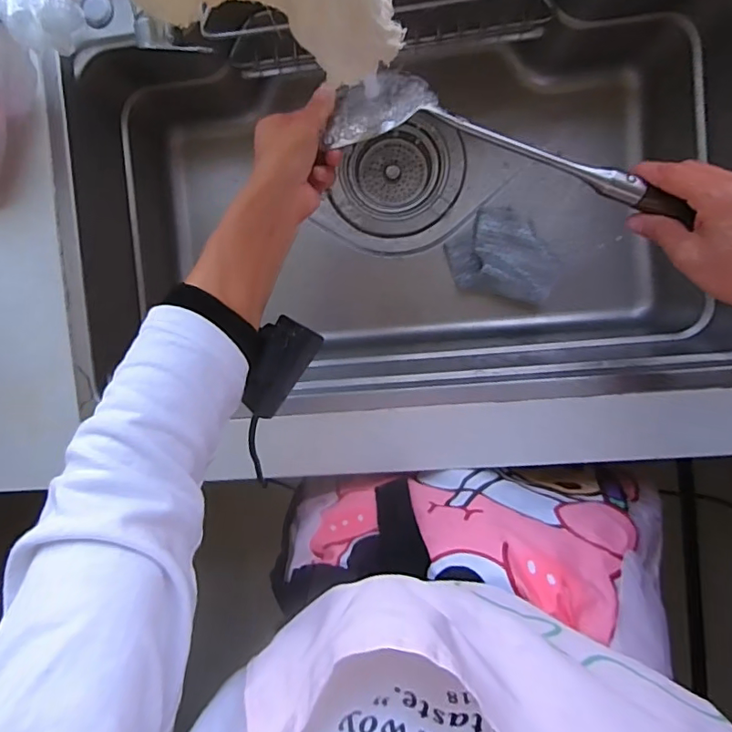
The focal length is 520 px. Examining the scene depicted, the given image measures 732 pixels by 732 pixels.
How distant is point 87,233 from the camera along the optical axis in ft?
1.610

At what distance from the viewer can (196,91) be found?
2.121 feet

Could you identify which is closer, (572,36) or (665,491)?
(572,36)

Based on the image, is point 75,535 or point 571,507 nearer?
point 75,535

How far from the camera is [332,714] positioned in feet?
0.739

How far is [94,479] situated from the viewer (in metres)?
0.254

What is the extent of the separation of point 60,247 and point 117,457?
32.2 centimetres

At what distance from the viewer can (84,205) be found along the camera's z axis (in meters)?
0.487

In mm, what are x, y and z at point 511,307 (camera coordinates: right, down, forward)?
(190, -82, 705)

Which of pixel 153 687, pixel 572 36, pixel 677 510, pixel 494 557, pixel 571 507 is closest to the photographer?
pixel 153 687

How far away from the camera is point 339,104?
404 millimetres

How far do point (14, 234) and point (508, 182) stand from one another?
1.887 ft

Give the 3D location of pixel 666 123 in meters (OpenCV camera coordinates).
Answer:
(0.341, -0.281, 0.604)

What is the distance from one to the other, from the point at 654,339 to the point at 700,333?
1.59 inches

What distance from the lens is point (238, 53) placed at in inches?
21.04

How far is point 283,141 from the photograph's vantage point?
366mm

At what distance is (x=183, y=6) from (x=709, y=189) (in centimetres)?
34.9

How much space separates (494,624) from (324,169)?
0.323m

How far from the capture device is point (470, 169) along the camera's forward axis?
669 millimetres

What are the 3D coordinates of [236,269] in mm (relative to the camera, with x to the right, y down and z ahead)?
(-87, -66, 333)

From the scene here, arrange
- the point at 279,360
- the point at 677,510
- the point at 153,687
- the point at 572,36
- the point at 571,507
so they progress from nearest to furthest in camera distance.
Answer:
1. the point at 153,687
2. the point at 279,360
3. the point at 571,507
4. the point at 572,36
5. the point at 677,510

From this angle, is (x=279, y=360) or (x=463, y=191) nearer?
(x=279, y=360)

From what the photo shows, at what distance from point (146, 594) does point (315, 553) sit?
0.749ft
